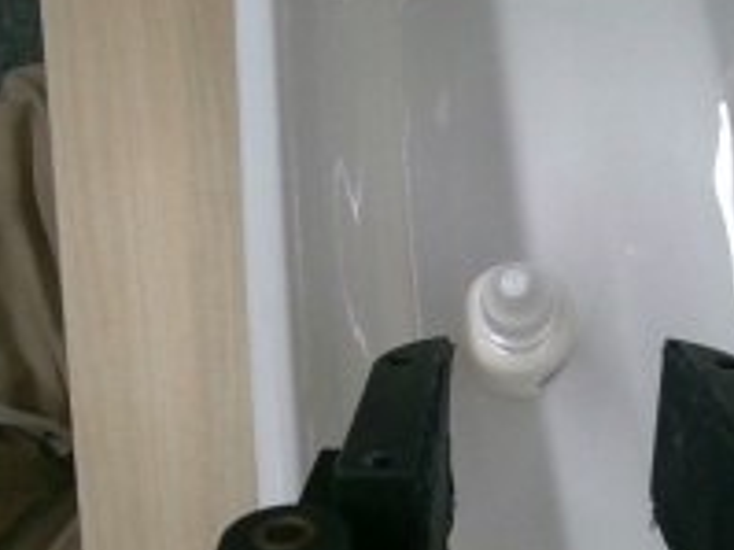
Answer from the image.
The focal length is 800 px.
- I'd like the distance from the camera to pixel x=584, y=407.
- It's about 24.8cm away.
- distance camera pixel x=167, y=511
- 26.4cm, roughly.
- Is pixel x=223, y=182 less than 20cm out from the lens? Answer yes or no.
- no
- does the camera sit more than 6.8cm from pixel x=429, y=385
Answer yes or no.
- yes
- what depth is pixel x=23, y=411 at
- That's 40.0cm.
